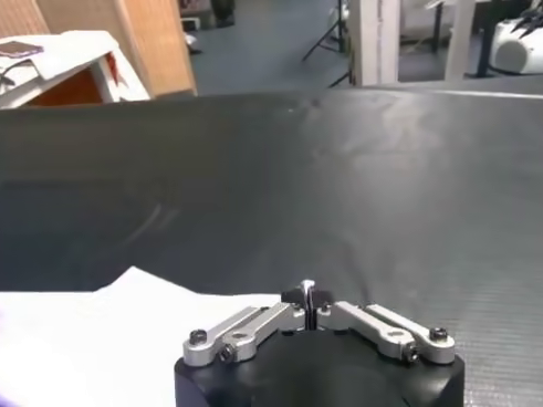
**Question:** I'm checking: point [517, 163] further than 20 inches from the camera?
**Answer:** no

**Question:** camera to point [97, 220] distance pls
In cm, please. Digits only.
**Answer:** 34.2

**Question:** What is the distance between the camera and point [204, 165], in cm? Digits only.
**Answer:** 39.2

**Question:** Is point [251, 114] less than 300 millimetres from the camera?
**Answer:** no

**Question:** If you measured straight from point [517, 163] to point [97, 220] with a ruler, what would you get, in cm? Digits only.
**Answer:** 38.6

